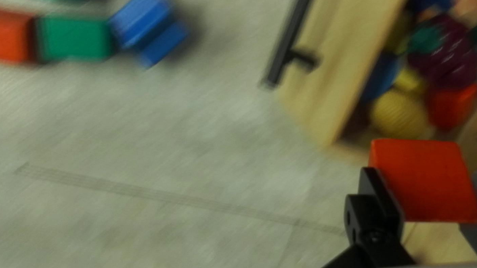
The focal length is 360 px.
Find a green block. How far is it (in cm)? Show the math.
Pixel: (74, 38)
Opposite edges: (75, 17), (75, 59)
Span in the image = 59 - 17 = 42 px
True span ~ 2.8 cm
Depth = focal length * true span / span in the image = 360 * 2.8 / 42 = 24.0 cm
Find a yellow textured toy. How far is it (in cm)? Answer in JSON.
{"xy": [397, 111], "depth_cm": 31.8}
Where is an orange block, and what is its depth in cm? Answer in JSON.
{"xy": [420, 165], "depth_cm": 15.8}
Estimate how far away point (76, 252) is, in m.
0.359
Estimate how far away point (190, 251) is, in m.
0.388
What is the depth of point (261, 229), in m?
0.397
